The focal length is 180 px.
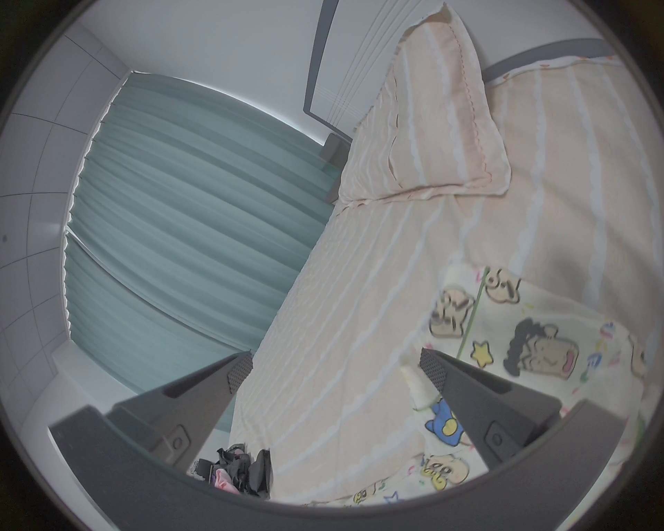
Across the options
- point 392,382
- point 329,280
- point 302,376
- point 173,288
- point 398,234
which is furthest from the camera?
point 173,288

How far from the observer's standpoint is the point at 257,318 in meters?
1.368

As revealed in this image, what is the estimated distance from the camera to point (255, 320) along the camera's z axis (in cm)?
136.6

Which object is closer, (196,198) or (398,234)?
(398,234)

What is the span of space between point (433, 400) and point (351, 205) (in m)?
0.632

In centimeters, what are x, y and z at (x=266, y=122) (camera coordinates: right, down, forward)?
(-48.2, -106.8, 106.2)

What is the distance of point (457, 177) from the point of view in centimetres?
21.5

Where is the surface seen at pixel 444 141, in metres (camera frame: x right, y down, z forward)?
(0.168, -0.184, 0.204)

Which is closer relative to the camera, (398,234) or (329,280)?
(398,234)

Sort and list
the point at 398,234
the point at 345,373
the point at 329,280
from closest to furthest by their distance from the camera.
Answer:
the point at 345,373 < the point at 398,234 < the point at 329,280

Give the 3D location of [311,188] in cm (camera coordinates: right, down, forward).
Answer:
(-15.4, -59.0, 129.8)

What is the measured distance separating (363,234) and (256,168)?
1.094 meters

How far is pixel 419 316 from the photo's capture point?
20.4 cm

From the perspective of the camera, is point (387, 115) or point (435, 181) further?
point (387, 115)

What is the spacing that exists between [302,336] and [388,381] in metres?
0.372

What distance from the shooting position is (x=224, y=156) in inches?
40.82

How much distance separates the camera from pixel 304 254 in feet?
4.427

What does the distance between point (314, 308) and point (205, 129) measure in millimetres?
1484

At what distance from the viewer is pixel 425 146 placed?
0.233 metres

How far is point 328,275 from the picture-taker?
1.890 ft

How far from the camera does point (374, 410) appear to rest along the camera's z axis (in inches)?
7.24

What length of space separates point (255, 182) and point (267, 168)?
14.0 centimetres

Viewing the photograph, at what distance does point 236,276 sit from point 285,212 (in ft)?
1.979
